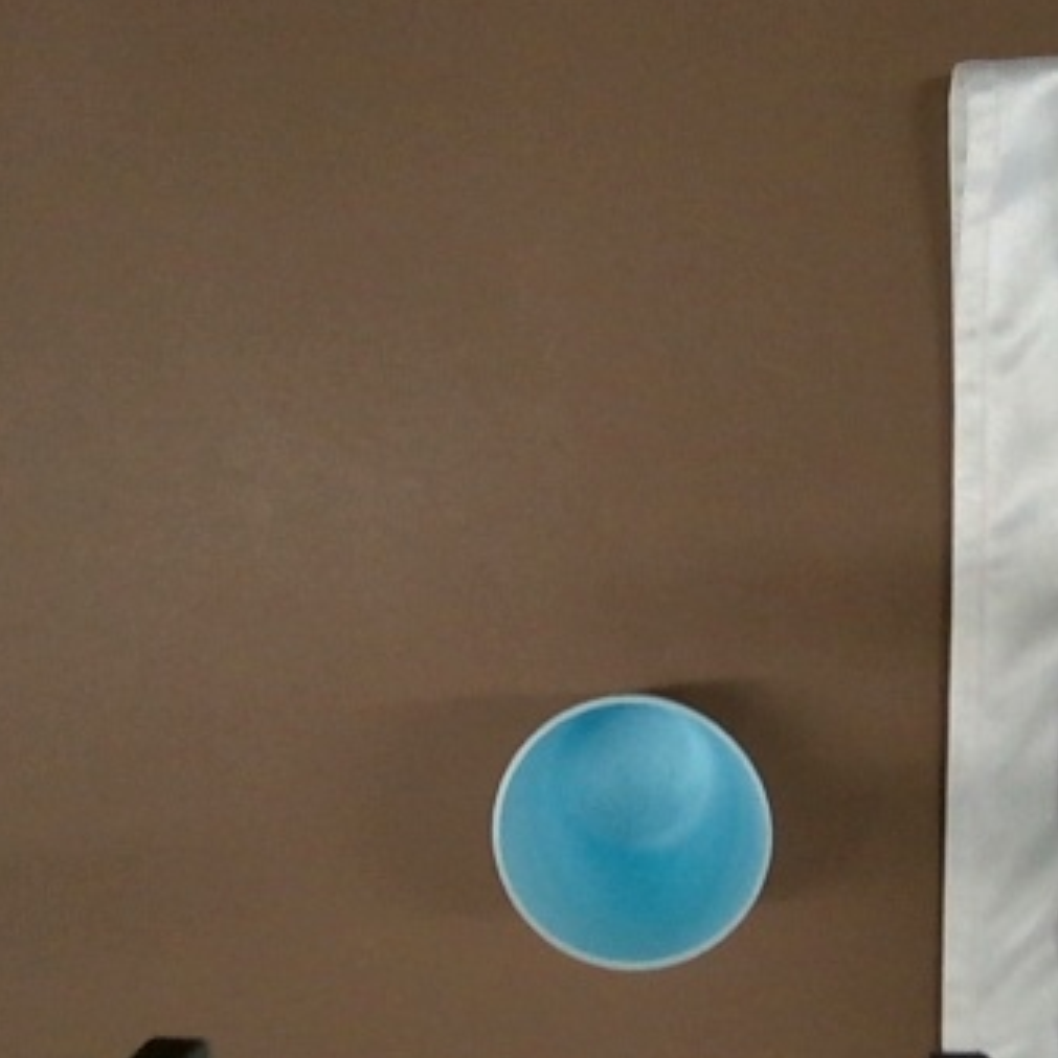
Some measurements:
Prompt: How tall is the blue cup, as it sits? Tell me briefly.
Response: I'd say 6.9 cm.

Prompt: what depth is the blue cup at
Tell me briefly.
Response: The camera is 41.7 cm from the blue cup.

